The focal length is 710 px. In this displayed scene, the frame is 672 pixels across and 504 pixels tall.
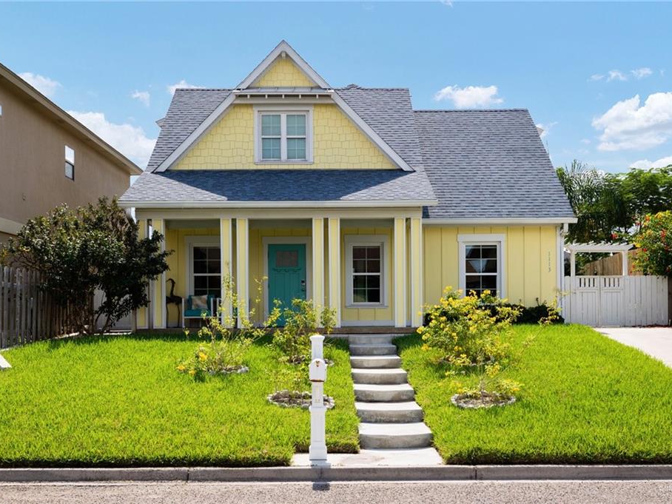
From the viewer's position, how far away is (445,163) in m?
20.0

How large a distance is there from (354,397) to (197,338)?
5.14m

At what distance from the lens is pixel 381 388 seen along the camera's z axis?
1148 centimetres

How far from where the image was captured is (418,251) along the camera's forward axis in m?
15.8

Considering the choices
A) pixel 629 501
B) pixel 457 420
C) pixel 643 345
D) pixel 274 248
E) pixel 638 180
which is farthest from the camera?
pixel 638 180

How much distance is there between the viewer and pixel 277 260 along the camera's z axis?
17.9 metres

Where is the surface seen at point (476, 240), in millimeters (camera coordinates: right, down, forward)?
(3608, -303, 18067)

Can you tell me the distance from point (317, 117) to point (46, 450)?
438 inches

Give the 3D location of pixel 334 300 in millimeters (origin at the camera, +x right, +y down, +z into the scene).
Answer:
(-23, 1055, 15542)

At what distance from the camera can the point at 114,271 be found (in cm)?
1485

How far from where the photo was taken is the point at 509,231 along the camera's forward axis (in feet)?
59.4

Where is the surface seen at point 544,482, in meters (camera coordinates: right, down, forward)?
(2.29, 2.54, 7.76)

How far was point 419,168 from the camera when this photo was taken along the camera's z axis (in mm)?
17421

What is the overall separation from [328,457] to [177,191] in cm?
935

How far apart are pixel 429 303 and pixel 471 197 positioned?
3.01 m

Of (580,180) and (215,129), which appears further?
(580,180)

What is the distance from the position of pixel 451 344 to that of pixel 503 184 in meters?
8.03

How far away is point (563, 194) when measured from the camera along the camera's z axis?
18356 millimetres

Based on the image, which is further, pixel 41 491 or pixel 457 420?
pixel 457 420

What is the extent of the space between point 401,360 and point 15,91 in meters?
11.2

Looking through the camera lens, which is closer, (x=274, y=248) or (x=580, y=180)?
(x=274, y=248)

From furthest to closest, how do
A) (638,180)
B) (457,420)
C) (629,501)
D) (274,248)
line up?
(638,180), (274,248), (457,420), (629,501)

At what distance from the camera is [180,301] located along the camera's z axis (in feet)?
56.6
